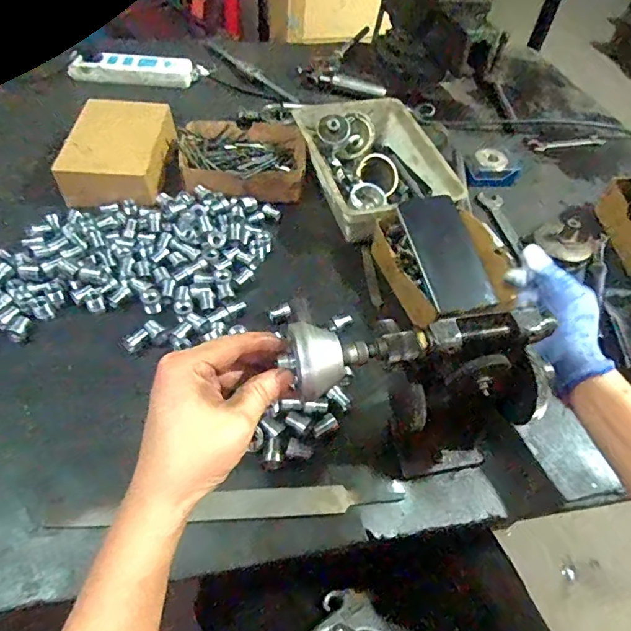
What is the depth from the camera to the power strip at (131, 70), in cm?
84.5
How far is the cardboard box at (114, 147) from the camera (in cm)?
65.4
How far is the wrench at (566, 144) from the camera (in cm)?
84.5
